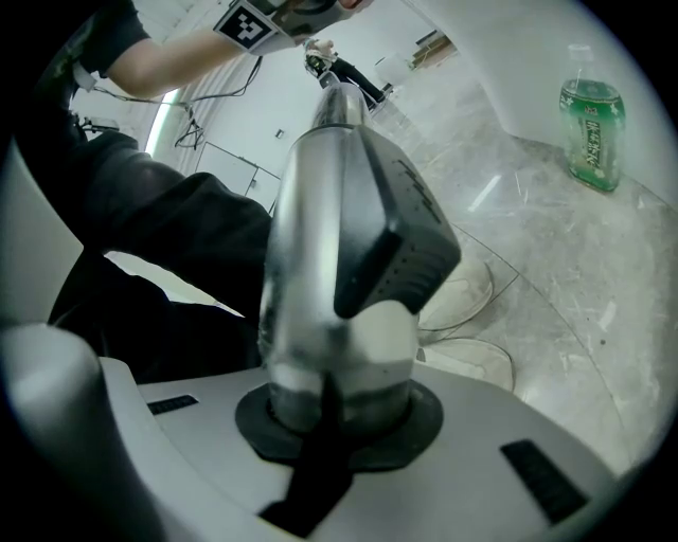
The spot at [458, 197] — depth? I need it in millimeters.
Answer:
290
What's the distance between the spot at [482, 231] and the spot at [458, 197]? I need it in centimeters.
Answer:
11
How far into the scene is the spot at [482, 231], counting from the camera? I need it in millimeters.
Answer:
229
